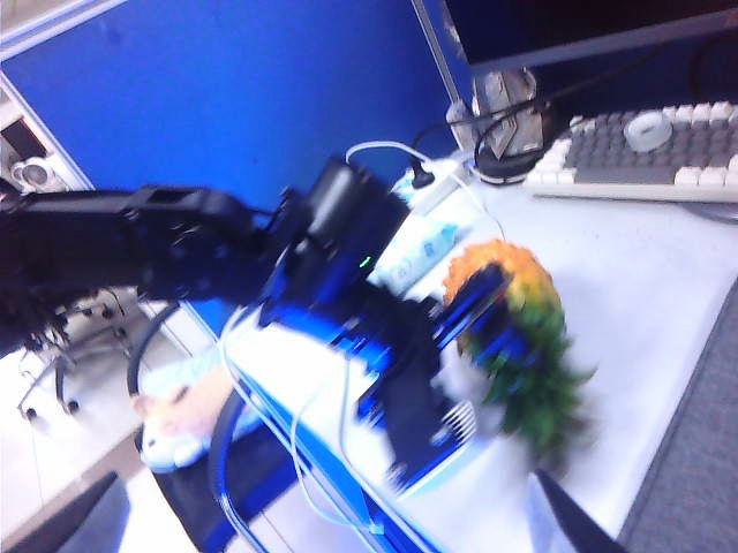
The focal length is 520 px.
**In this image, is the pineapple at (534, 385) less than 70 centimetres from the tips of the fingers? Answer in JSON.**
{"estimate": true}

